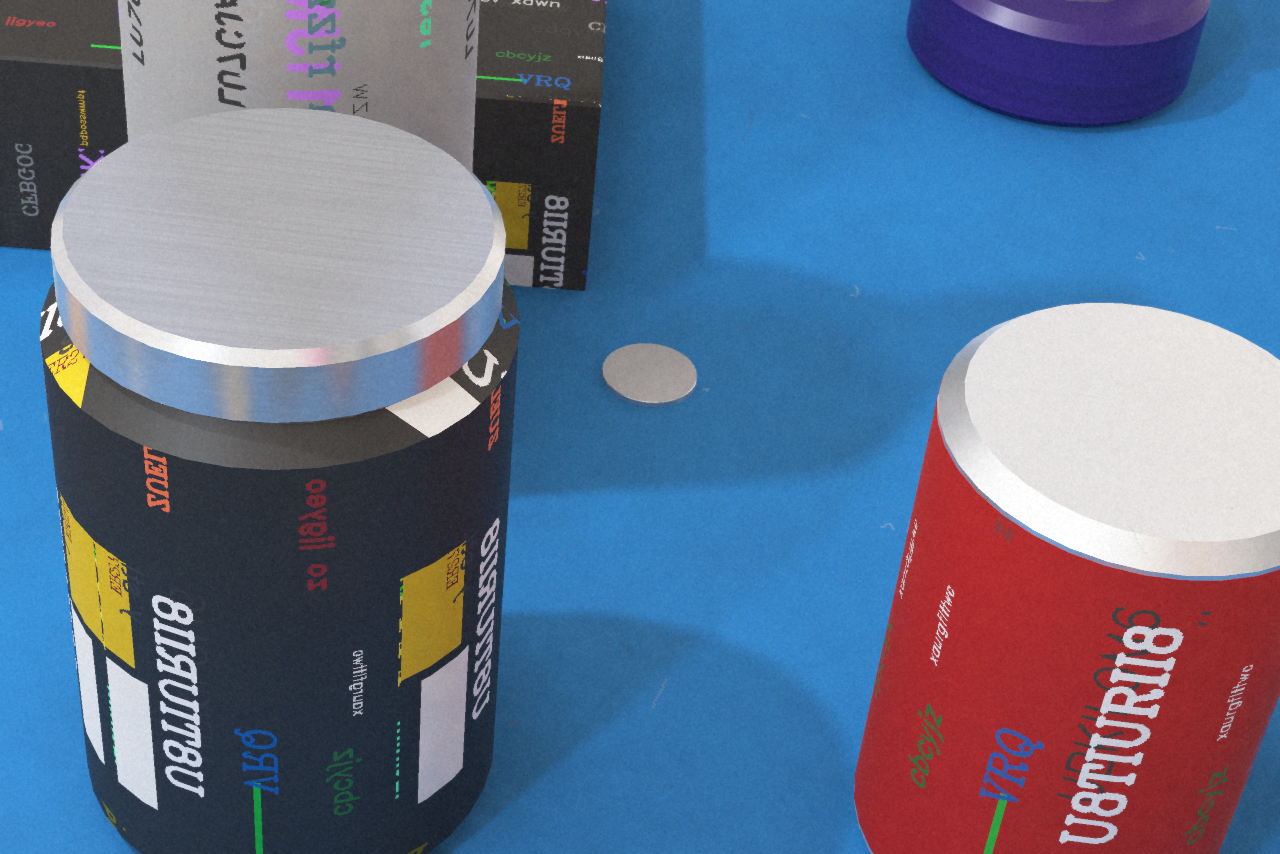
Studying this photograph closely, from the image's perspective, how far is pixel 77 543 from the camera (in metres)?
0.38

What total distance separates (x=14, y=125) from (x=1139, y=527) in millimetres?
323

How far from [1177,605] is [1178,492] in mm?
20

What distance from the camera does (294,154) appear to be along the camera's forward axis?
15.06 inches

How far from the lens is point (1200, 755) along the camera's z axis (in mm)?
389

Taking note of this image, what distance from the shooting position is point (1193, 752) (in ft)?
1.27

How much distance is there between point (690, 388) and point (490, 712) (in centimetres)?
14.6

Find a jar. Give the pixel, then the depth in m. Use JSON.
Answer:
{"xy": [283, 481], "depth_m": 0.350}

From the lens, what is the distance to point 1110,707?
14.88 inches

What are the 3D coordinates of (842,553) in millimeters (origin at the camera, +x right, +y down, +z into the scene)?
(47, 30, 513)

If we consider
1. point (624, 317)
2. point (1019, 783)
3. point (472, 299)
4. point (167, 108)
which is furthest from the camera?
point (624, 317)

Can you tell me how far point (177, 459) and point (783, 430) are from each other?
0.743 ft

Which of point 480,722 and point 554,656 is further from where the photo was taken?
point 554,656

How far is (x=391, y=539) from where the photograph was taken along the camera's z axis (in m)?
0.37

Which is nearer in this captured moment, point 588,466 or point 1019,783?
point 1019,783

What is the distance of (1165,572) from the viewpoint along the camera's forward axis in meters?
0.36

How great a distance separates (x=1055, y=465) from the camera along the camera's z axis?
1.215 feet

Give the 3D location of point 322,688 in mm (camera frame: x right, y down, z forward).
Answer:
(-55, 46, 381)
